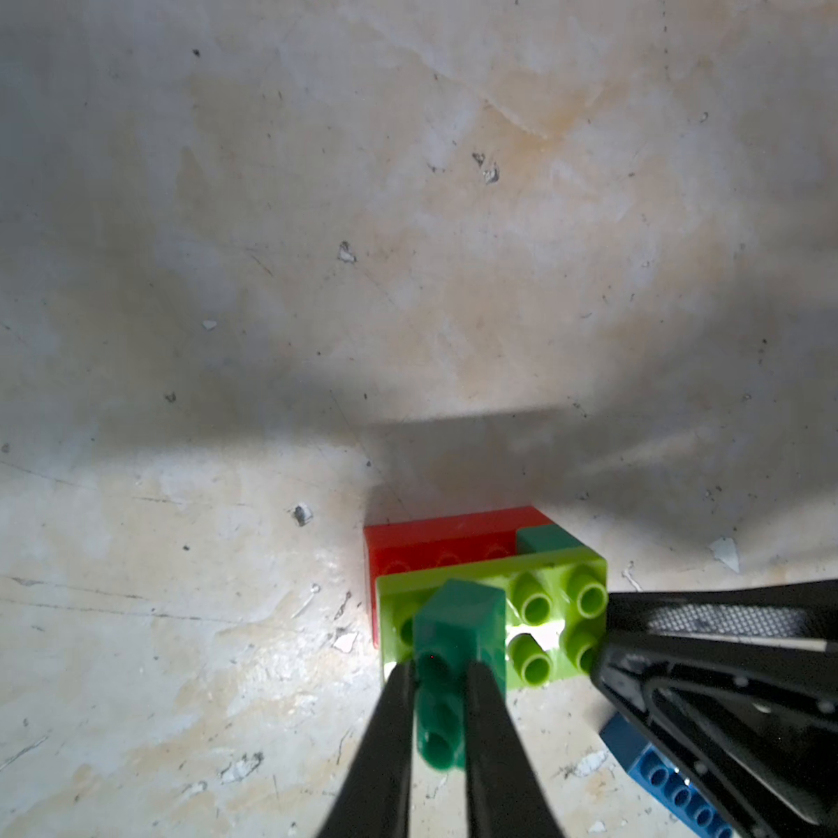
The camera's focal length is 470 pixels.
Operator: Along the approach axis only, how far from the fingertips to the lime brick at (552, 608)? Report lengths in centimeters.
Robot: Roughly 2.8 cm
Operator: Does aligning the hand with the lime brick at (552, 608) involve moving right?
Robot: Yes
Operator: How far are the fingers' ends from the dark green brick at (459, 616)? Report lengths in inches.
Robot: Roughly 0.5 in
